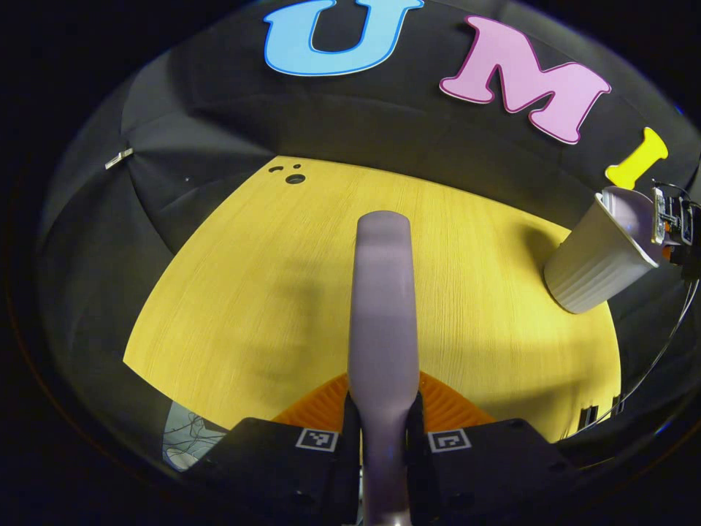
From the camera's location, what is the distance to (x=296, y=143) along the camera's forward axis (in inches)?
23.03

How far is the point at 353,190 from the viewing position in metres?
0.56

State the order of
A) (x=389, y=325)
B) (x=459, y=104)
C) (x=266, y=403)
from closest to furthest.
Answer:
1. (x=389, y=325)
2. (x=266, y=403)
3. (x=459, y=104)

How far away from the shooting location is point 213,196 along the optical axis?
2.217 feet

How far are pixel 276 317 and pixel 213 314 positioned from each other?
117 millimetres

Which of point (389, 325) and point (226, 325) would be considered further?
point (226, 325)

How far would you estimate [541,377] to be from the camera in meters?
0.27

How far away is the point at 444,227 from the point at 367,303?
0.46 meters

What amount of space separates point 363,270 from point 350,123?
1.754 feet

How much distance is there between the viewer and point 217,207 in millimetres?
514

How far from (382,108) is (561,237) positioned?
27.60 inches

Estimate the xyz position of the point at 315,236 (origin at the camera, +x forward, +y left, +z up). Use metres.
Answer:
(0.459, 0.070, 0.060)

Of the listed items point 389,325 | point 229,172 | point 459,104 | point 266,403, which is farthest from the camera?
point 229,172

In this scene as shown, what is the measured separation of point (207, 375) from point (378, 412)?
32.9 centimetres

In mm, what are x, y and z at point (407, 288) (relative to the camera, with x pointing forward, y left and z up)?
(114, -29, -15)

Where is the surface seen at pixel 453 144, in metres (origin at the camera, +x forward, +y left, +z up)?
(0.457, -0.239, 0.331)

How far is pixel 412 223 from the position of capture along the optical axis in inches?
19.61

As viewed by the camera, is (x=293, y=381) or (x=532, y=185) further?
(x=532, y=185)

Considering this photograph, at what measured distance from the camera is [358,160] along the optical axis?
0.60m

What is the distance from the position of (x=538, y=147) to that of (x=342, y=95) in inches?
19.05

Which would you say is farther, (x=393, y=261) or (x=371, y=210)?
(x=371, y=210)

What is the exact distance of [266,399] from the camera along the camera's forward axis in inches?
10.39

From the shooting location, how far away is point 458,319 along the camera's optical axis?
0.36 m
